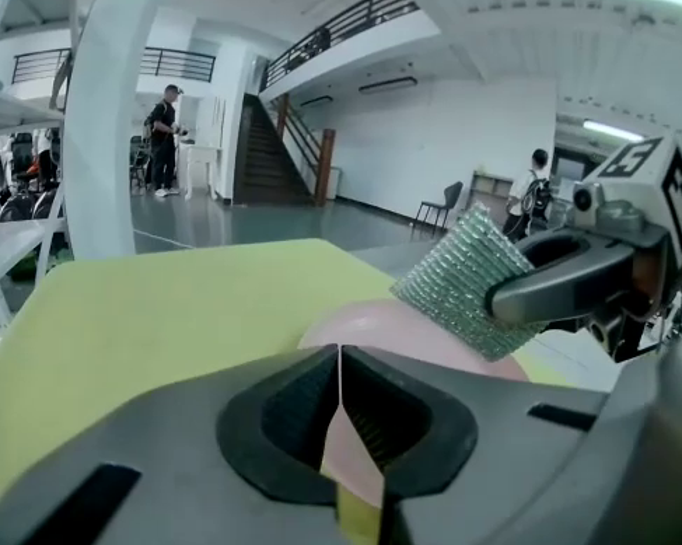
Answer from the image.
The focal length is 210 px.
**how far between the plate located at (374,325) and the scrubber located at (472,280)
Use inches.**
6.5 in

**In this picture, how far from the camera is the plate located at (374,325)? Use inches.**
10.6 in

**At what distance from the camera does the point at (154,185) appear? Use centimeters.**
261.9 cm

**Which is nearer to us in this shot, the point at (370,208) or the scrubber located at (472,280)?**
The scrubber located at (472,280)

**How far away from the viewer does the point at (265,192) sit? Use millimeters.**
3078 mm

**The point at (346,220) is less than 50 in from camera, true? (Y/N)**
N

